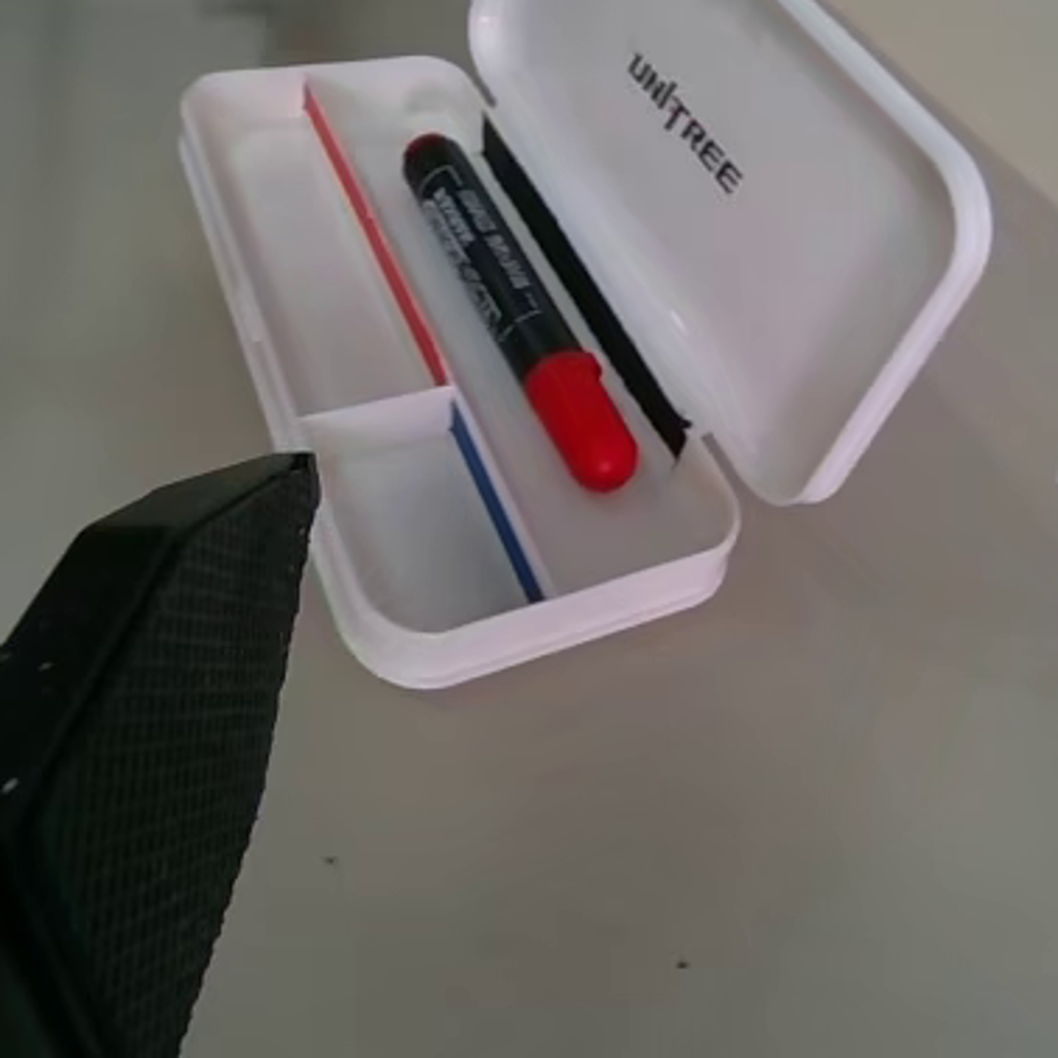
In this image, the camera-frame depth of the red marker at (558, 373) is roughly 25.6 centimeters.
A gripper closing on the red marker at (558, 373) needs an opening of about 1.7 centimeters.
